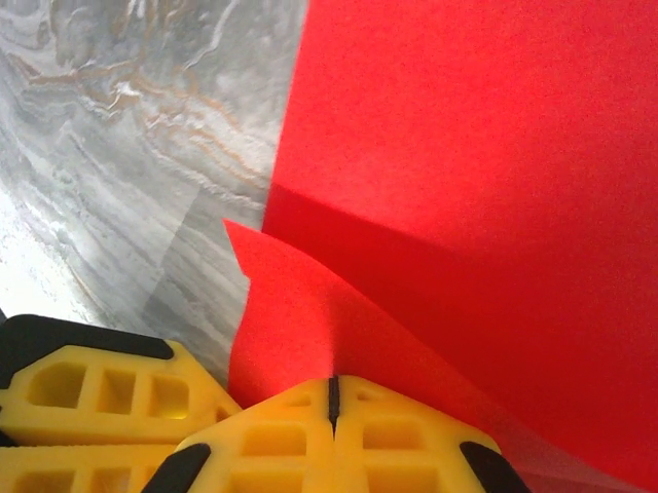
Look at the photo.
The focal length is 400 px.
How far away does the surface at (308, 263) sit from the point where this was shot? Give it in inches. 3.5 in
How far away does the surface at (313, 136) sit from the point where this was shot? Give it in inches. 3.2 in
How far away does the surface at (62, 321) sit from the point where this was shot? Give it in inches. 3.9 in
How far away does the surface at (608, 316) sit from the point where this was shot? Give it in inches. 2.4 in
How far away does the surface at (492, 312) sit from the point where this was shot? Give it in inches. 2.8 in
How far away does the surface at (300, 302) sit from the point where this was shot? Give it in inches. 3.6 in
